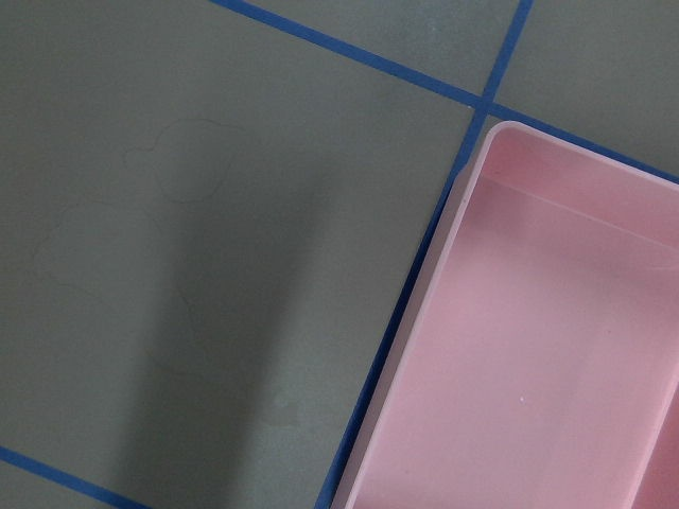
Operator: I need to know: is the spot at pixel (445, 53) over 900 millimetres from the camera?
Robot: No.
Operator: From this vantage point, how far off is the pink bin at (552, 350)? Answer in mm. Say it as you would aloud. If it isn't there, say absent.
Robot: Three hundred eighty-three millimetres.
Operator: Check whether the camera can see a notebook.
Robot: No.
Operator: depth of the spot at pixel (237, 69)
Answer in mm. Say it as you would aloud.
Robot: Three hundred eighty-five millimetres.
